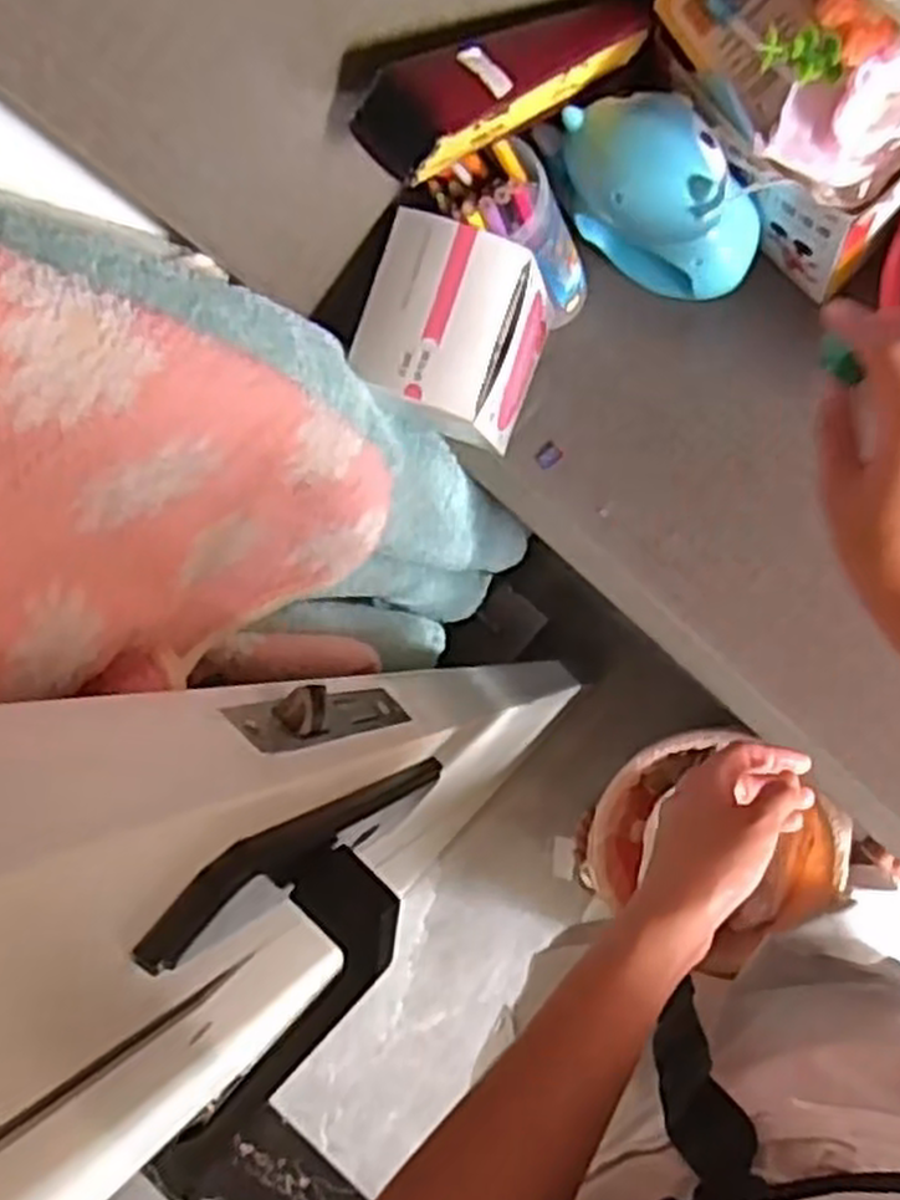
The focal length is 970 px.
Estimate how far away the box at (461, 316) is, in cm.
46.4
